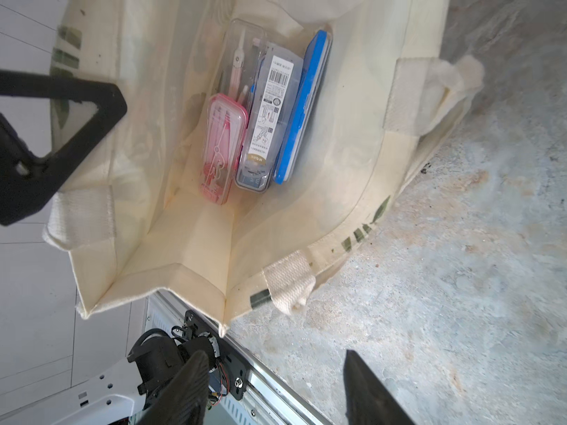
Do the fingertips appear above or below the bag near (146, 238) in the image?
Below.

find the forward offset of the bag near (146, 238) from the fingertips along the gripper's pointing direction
About 14.5cm.

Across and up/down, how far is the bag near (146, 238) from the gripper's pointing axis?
12.9cm left, 3.2cm down.

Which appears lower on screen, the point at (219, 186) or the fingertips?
The fingertips.

